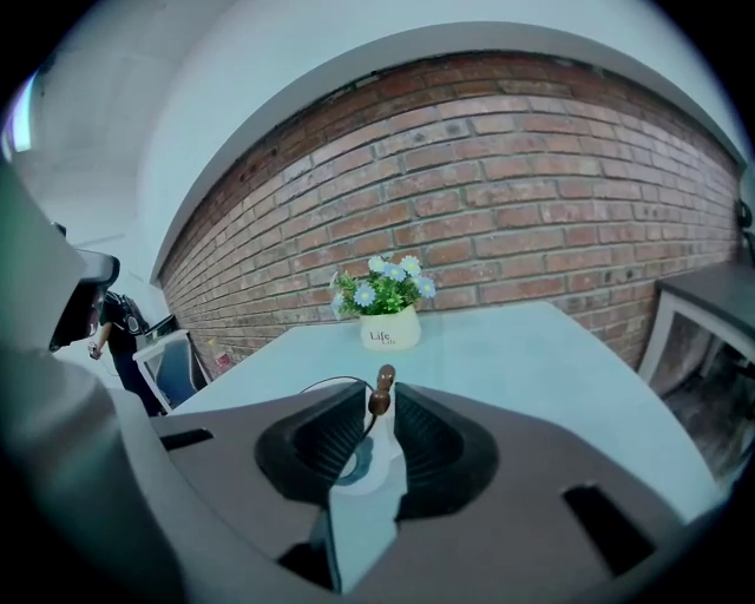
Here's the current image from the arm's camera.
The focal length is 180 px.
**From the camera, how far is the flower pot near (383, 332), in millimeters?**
325mm.

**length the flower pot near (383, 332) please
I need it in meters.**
0.116m.

